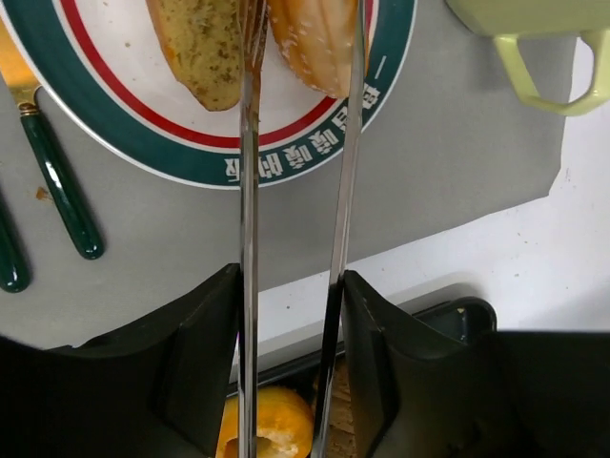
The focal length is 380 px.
* **depth at the brown slice seen at (197,31):** 16.8 centimetres.
* **the brown slice seen at (197,31) sideways correction:** 4.3 centimetres to the left.
